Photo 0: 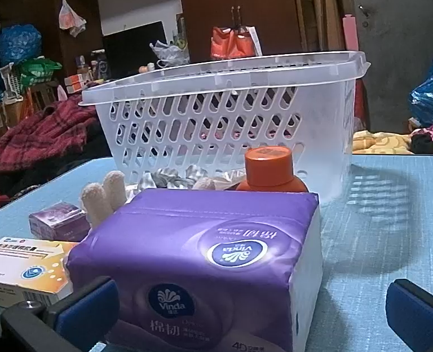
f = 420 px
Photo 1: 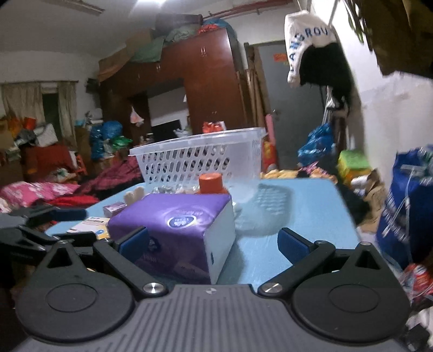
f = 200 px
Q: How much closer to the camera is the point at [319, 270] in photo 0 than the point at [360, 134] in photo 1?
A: 31.5 inches
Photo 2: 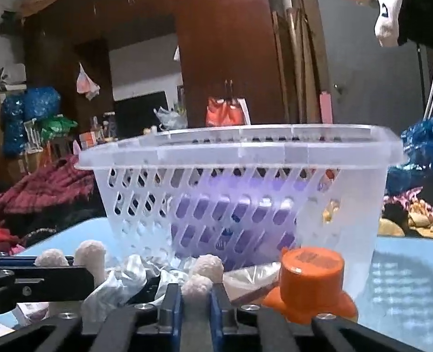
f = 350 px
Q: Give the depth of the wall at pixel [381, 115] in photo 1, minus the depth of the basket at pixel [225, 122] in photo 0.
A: 12.6 inches
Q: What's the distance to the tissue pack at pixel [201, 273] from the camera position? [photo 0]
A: 7.0 inches
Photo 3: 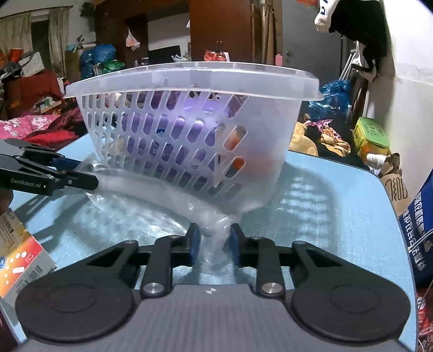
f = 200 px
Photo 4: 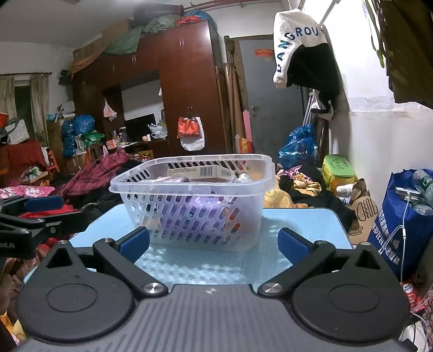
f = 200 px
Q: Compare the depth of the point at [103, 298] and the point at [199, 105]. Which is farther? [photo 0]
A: the point at [199, 105]
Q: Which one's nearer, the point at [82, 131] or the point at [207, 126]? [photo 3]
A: the point at [207, 126]
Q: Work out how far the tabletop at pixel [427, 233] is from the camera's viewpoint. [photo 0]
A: 11.7 inches
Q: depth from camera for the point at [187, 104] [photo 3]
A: 5.6 inches
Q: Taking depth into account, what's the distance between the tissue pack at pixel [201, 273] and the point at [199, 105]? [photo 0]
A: 8.7 inches
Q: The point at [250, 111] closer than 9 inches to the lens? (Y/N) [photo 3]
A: Y
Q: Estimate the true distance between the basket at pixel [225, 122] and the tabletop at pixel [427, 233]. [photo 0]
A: 7.7 inches
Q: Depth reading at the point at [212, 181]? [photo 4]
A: 13.7 inches
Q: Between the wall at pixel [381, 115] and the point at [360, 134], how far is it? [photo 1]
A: 15.1 inches
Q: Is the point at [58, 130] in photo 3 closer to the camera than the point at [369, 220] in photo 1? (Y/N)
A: N
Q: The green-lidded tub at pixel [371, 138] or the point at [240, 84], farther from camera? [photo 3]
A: the green-lidded tub at pixel [371, 138]
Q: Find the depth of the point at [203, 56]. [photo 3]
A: 83.4 inches
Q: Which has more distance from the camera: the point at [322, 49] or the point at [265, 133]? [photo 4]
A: the point at [265, 133]
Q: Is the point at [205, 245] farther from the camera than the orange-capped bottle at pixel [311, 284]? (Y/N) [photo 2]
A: Y
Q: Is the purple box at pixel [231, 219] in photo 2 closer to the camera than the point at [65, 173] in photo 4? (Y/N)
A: Y
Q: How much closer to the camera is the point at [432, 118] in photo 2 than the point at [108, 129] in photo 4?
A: 58.0 inches
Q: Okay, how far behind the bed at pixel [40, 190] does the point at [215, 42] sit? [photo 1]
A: 39.4 inches
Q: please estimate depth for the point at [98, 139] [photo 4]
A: 109.4 inches
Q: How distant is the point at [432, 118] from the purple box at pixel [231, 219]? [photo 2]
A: 64.2 inches
